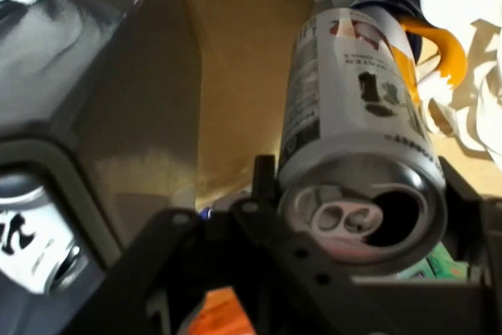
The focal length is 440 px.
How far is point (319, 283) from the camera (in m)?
0.087
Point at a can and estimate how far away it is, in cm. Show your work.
Position in the image: (361, 177)
Edge pixels: (280, 145), (428, 139)
Size in pixels = √((428 − 280)² + (145 − 139)²) = 148 px
Real size ≈ 4.8 cm
Distance = focal length × real size / size in pixels = 440 × 4.8 / 148 = 14.3 cm
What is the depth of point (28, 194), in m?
0.208
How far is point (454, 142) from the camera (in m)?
0.575
